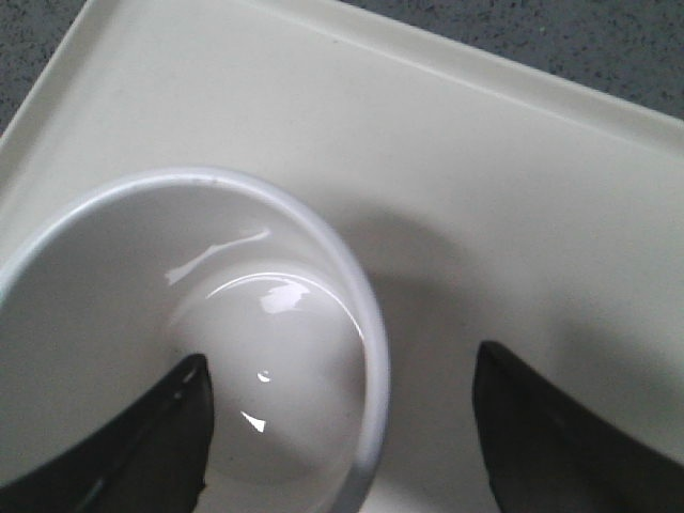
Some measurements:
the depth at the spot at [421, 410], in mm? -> 184
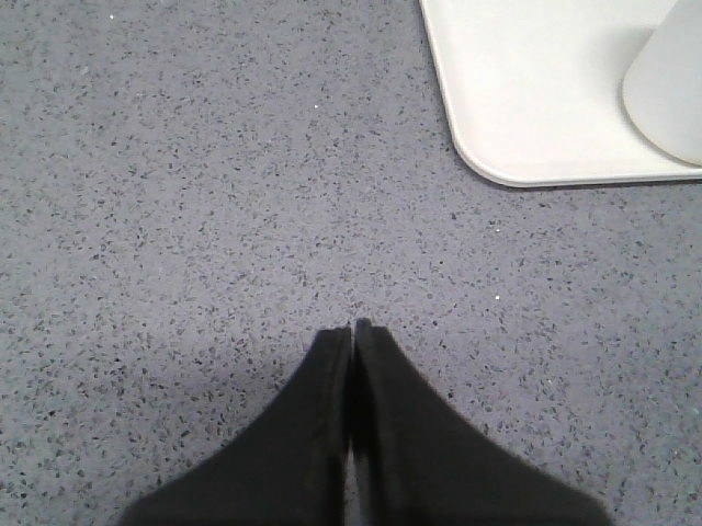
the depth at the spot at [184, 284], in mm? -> 247
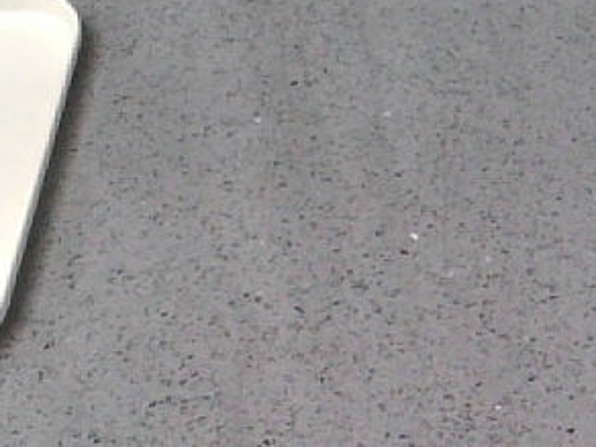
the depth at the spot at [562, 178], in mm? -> 423
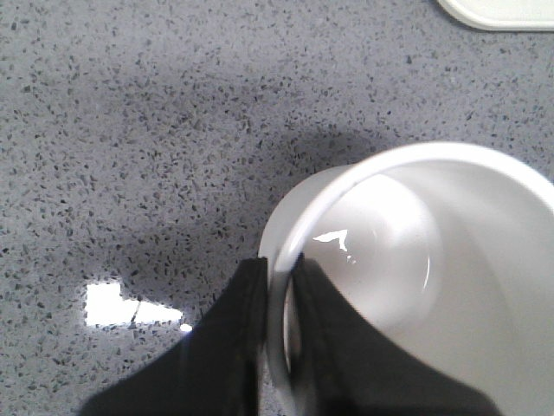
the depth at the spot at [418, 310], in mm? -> 183
